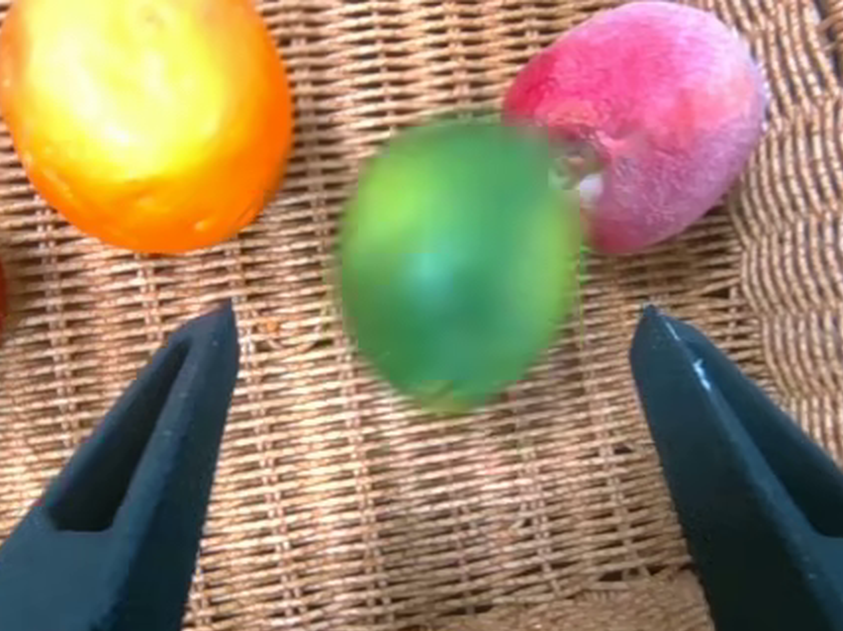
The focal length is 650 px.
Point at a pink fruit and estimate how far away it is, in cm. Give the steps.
Location: (642, 88)
Endpoints: (570, 170), (744, 45)
Size in pixels = √((744 - 570)² + (170 - 45)²) = 214 px
True size ≈ 5.5 cm
Depth = focal length · true size / size in pixels = 650 · 5.5 / 214 = 16.7 cm
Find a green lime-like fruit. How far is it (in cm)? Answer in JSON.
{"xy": [462, 220], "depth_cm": 15.2}
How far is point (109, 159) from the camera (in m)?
0.142
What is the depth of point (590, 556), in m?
0.214
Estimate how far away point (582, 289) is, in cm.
22.1
